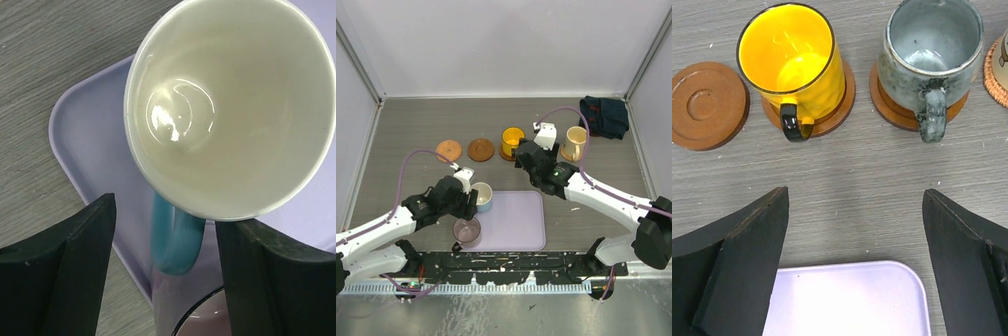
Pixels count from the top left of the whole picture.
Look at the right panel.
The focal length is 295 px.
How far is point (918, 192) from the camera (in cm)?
31.0
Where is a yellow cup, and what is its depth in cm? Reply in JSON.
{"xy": [792, 59], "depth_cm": 32.9}
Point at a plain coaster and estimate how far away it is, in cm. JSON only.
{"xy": [703, 106], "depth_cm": 34.9}
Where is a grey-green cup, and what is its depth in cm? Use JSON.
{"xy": [930, 48], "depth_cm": 31.4}
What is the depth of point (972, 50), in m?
0.249
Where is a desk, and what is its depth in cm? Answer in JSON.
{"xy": [863, 171], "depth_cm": 32.0}
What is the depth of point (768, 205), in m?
0.117
